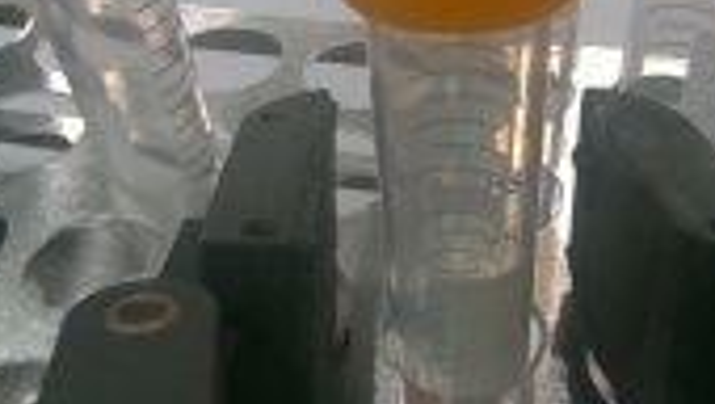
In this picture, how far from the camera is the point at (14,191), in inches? Around 5.0 in.
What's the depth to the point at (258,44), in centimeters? 15.7 cm, roughly.
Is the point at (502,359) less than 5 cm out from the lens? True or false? false
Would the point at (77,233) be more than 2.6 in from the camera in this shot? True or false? true
